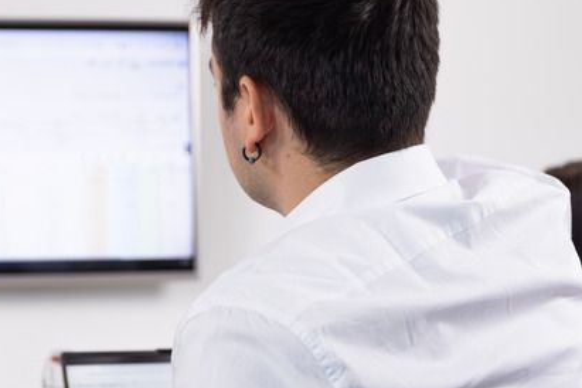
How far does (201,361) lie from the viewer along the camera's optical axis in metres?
0.94

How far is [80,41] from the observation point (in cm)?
262

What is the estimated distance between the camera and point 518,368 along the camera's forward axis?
3.37 ft

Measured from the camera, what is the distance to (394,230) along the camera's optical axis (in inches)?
40.4

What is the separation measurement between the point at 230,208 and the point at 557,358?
177 centimetres

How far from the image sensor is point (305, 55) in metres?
1.11

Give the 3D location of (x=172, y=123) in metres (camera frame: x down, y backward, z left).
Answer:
(-0.16, -2.66, 0.27)

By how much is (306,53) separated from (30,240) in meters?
1.60

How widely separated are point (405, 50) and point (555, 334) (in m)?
0.29

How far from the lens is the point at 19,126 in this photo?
8.47 ft

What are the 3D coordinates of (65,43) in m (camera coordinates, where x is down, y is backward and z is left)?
(-0.34, -2.62, 0.50)

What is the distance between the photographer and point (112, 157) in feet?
8.60

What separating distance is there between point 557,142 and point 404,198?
1988mm

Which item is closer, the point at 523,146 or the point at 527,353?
the point at 527,353

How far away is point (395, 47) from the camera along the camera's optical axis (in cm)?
112

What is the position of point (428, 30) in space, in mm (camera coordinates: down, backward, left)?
(-155, -1155, -129)

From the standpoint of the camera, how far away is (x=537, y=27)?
9.94 feet

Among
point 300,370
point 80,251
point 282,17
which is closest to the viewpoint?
point 300,370

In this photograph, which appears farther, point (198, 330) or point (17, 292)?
point (17, 292)

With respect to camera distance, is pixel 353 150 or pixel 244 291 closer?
pixel 244 291

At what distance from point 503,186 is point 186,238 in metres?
1.56

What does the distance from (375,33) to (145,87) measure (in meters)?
1.59

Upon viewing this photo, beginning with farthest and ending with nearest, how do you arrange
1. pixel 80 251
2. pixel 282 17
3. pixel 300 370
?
pixel 80 251 → pixel 282 17 → pixel 300 370
